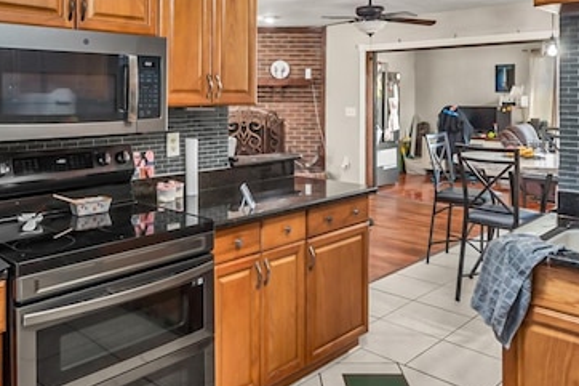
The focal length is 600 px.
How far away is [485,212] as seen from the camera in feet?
14.0

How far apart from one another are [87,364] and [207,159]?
155 centimetres

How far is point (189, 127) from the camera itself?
10.2 ft

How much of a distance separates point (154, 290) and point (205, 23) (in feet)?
4.44

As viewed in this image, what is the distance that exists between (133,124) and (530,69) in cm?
1003

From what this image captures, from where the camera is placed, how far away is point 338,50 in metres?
8.67

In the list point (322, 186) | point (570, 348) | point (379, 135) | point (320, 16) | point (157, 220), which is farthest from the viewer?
point (379, 135)

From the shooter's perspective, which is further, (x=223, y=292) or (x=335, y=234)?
(x=335, y=234)

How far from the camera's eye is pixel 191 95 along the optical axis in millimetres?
2740

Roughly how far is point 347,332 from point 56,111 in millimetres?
1889

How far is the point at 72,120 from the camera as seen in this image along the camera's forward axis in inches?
87.1

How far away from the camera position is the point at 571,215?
101 inches

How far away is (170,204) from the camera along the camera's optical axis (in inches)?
109

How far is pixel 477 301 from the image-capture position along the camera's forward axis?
2.12m

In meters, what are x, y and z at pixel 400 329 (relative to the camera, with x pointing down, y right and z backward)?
(0.85, 0.69, -3.75)

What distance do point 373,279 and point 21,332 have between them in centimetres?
343

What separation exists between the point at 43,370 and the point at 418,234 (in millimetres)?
5103

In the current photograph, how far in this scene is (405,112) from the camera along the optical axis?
12207mm

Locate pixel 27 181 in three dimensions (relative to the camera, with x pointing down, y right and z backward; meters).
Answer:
(-0.04, -1.04, -2.31)

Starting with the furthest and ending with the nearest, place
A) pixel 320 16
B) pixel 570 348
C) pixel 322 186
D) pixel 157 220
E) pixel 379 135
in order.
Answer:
1. pixel 379 135
2. pixel 320 16
3. pixel 322 186
4. pixel 157 220
5. pixel 570 348

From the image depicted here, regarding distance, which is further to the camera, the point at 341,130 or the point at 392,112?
the point at 392,112

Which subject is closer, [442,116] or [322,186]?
[322,186]

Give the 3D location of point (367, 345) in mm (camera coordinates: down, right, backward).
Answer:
(892, 450, -3483)
